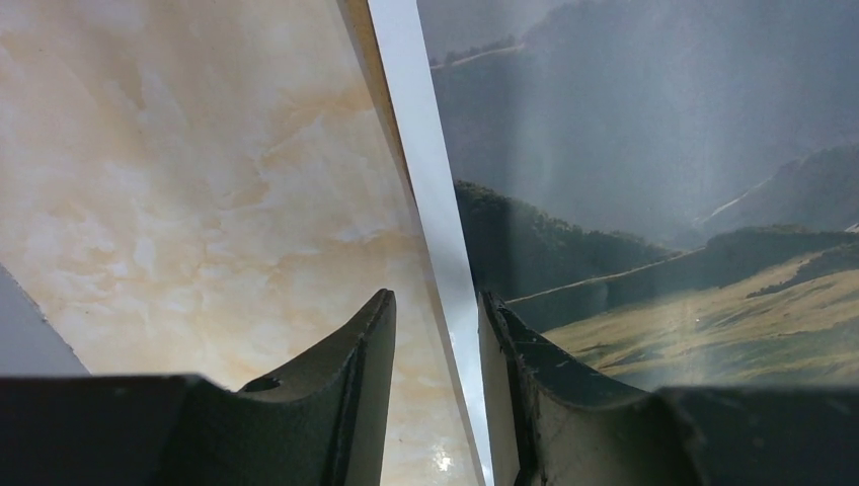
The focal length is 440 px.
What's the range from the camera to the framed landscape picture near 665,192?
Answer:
142mm.
